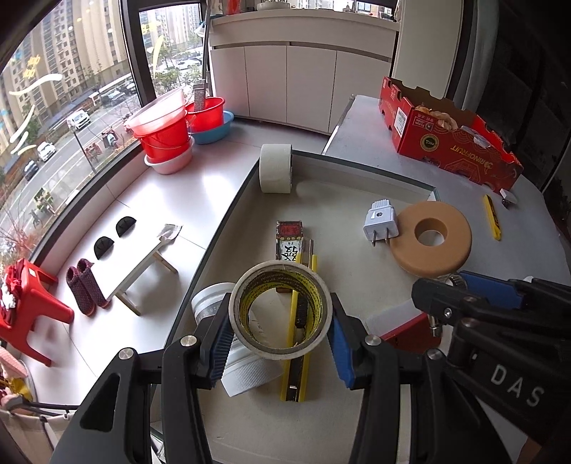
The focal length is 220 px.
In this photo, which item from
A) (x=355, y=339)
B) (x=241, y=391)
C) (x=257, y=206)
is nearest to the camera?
(x=355, y=339)

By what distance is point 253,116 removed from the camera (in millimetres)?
1346

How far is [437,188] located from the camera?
259mm

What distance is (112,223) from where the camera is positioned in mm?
927

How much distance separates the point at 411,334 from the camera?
0.427 feet

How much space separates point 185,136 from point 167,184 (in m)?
0.289

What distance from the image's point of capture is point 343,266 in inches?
7.20

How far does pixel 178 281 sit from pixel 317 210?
0.706 m

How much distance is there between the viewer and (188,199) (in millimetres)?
997

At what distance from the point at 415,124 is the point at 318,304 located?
1.034ft

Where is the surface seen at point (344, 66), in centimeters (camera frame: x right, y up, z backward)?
(32.7, 90.3, -81.5)

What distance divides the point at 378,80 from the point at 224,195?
38.66 inches

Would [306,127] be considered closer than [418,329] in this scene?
No

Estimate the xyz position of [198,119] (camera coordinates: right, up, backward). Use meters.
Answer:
(-0.497, 0.759, -1.114)

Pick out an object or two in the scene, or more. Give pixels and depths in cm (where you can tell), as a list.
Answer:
- yellow knife (298, 332): 14.4 cm
- white jar (236, 343)
- tape roll (280, 309): 16.3 cm

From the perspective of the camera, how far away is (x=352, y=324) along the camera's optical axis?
0.087 meters

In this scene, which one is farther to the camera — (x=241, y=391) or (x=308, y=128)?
(x=308, y=128)

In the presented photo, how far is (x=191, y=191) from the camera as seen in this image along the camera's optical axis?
1028 mm
